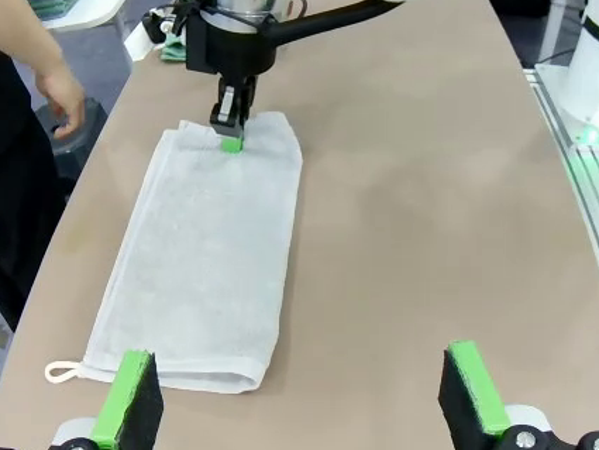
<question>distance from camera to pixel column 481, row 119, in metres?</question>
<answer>Close to 0.628 m.</answer>
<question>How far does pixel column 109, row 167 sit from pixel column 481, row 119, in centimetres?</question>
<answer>~48.0 cm</answer>
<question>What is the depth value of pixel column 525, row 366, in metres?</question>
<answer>Roughly 0.415 m from the viewpoint.</answer>
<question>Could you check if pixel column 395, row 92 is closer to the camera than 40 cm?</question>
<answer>no</answer>
